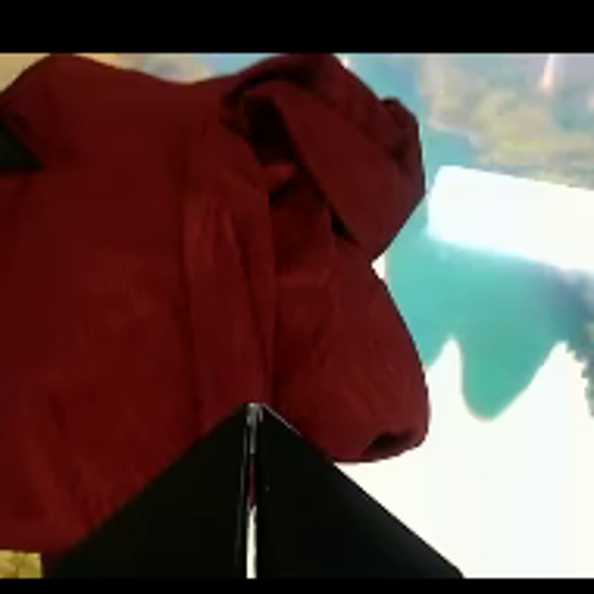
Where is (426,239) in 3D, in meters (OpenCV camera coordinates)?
(0.079, -0.035, 0.449)

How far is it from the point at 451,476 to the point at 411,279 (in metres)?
0.120

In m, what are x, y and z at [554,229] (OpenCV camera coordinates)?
(0.150, -0.039, 0.435)

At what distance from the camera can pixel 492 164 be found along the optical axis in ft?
1.487

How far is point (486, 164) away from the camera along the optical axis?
45.4 centimetres

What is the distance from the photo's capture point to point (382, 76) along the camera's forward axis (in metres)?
0.482

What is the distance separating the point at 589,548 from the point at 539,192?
0.204 meters

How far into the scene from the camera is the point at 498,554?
39.4 centimetres

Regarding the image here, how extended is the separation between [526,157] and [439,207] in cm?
5.8

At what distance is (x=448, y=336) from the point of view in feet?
1.413

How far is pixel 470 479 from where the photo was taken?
16.02 inches

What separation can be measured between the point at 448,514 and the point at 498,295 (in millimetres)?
130

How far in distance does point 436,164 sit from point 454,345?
0.378ft

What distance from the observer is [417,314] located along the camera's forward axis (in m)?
0.438

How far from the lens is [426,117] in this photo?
46.9cm

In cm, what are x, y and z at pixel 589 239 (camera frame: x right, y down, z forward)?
(16.7, -3.2, 42.9)

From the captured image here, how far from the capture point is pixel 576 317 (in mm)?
419

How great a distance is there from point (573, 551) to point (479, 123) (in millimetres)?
257
